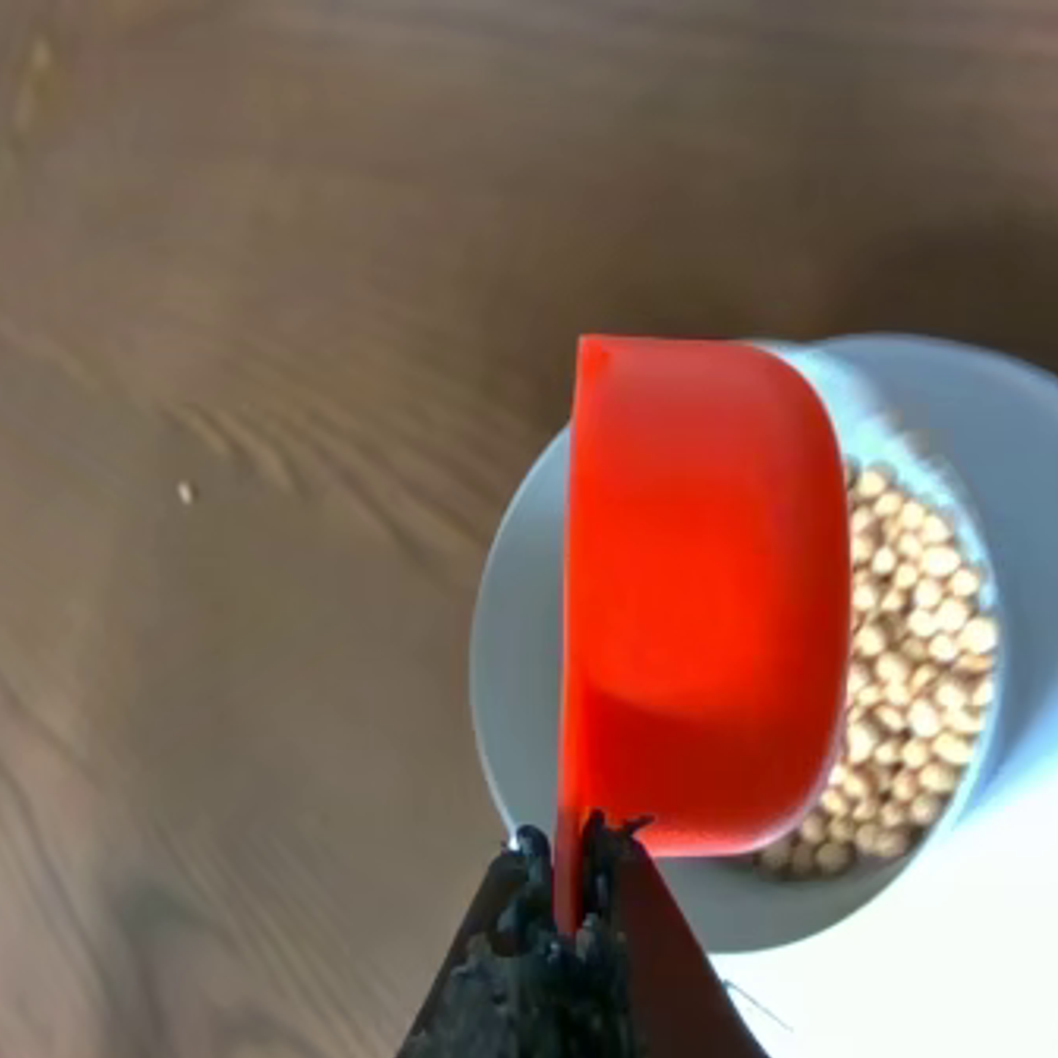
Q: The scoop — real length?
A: 6.0 cm
